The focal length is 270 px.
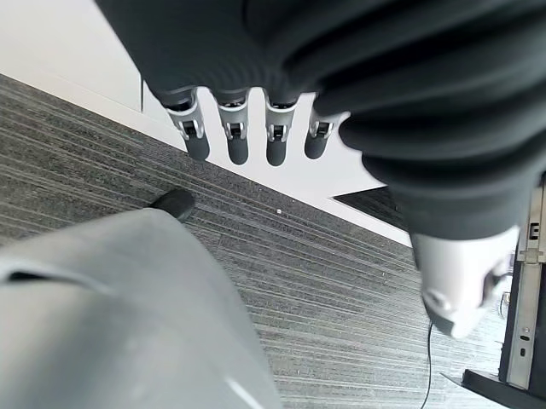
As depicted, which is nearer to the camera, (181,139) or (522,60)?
(522,60)

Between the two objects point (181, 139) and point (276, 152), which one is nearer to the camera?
point (276, 152)

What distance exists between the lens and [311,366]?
717 millimetres

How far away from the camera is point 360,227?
2.669 ft

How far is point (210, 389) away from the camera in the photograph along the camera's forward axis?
109 mm

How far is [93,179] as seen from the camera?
0.503m

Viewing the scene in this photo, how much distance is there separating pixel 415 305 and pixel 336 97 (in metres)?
1.035

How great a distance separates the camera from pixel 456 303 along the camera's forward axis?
85mm

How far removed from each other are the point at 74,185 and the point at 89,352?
20.23 inches

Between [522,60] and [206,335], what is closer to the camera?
[522,60]

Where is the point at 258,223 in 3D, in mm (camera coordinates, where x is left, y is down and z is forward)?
(53, 10, 656)

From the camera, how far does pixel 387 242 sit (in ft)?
2.862

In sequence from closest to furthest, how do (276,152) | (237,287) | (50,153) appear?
(276,152), (50,153), (237,287)

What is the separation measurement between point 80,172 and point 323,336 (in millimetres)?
687

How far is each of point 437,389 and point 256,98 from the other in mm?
1159

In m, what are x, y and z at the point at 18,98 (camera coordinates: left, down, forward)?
(0.454, -0.211, 0.457)

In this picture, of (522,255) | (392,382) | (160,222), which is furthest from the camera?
(392,382)

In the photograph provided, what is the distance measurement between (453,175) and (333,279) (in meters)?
0.735

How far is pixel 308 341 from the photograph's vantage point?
28.10 inches

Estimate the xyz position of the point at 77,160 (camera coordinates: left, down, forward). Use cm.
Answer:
(37.4, -10.9, 49.3)

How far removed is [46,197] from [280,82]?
0.578m

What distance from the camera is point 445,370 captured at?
993 millimetres

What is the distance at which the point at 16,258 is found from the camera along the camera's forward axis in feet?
0.356
